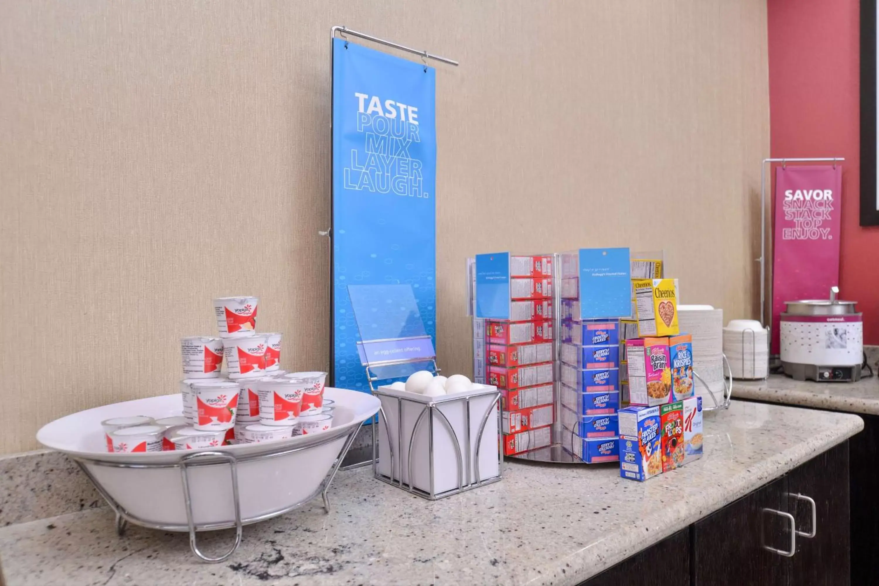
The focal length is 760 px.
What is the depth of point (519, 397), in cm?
129.0
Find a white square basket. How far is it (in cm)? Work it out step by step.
Position in the image: (438, 440)
Edge pixels: (373, 445), (497, 437)
Span in pixels = sqrt((497 - 373)^2 + (445 - 437)^2) = 124 px
Real span: about 18.8 cm
Distance from the camera = focal length * real span / span in pixels = 760 * 18.8 / 124 = 115.2 cm
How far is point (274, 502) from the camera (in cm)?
95.3
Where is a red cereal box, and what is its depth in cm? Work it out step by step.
Position in the image: (672, 435)
Edge pixels: (671, 469), (673, 402)
Span in pixels = sqrt((673 - 671)^2 + (469 - 402)^2) = 67 px
Real span: about 10.6 cm
Distance from the camera = focal length * real span / span in pixels = 760 * 10.6 / 67 = 120.2 cm
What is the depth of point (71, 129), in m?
1.096
